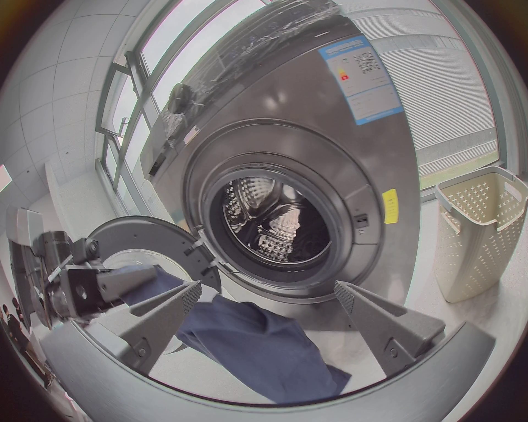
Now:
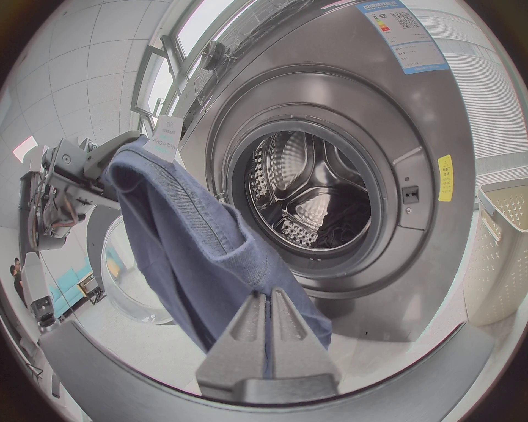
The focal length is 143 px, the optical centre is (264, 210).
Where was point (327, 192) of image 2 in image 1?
[297, 207]
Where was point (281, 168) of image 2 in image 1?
[252, 190]
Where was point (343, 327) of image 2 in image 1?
[329, 324]
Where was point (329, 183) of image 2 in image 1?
[297, 199]
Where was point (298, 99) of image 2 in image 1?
[262, 149]
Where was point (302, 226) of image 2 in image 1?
[278, 239]
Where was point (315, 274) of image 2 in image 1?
[294, 285]
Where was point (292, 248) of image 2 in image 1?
[271, 264]
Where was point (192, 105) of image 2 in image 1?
[163, 145]
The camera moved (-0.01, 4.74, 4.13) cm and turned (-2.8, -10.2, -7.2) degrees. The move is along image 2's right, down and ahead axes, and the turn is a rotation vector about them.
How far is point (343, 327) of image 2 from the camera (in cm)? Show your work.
Same point in image 1: (329, 324)
Lens distortion: too large to triangulate
Depth by eye ~ 30.6 cm
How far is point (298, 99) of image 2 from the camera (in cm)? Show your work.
Same point in image 1: (262, 149)
Lens distortion: too large to triangulate
Depth by eye ~ 15.9 cm
